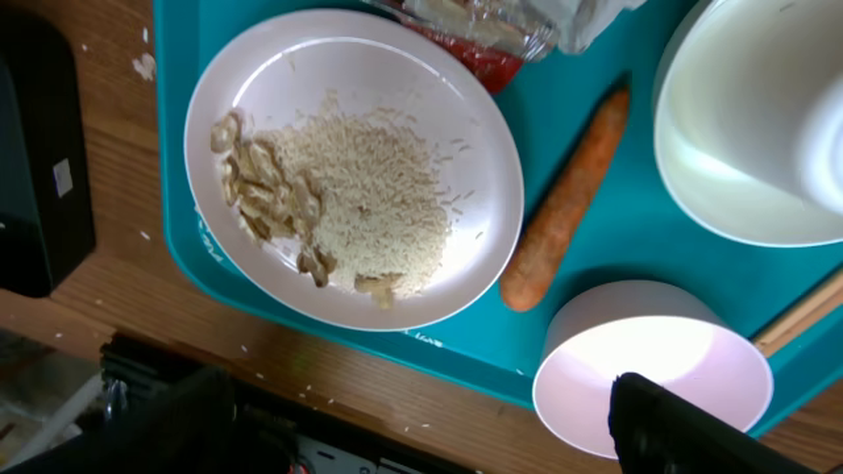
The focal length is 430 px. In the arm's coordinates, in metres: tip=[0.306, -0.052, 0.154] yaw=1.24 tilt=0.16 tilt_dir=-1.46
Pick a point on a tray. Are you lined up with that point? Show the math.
Tray: pixel (639, 241)
Where the gripper would land: (463, 160)
Offset right in the picture ≈ 0.101 m
Offset up in the picture ≈ -0.044 m
Picture right, in the arm's axes = (cos(yaw), sin(yaw)) = (cos(1.24), sin(1.24)) = (0.325, 0.946)
Picture up, in the arm's axes = (-sin(yaw), cos(yaw)) = (-0.946, 0.325)
Move = offset right × picture right + offset up × picture up = 0.101 × (0.325, 0.946) + (-0.044) × (-0.946, 0.325) = (0.074, 0.081) m
Goal = tip + move = (0.306, -0.052) + (0.074, 0.081) = (0.380, 0.029) m
Length of the move = √(0.074² + 0.081²) = 0.110 m
Lined up (within 0.02 m)? 0.110 ≥ 0.02, so no
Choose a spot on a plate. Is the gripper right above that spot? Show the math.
Plate: pixel (314, 52)
Where the gripper would land: (463, 160)
Offset right in the picture ≈ -0.075 m
Offset up in the picture ≈ 0.050 m
Picture right, in the arm's axes = (cos(yaw), sin(yaw)) = (cos(1.24), sin(1.24)) = (0.325, 0.946)
Picture up, in the arm's axes = (-sin(yaw), cos(yaw)) = (-0.946, 0.325)
Move = offset right × picture right + offset up × picture up = -0.075 × (0.325, 0.946) + 0.050 × (-0.946, 0.325) = (-0.072, -0.055) m
Goal = tip + move = (0.306, -0.052) + (-0.072, -0.055) = (0.234, -0.107) m
Length of the move = √((-0.072)² + (-0.055)²) = 0.091 m
Lined up (within 0.02 m)? 0.091 ≥ 0.02, so no
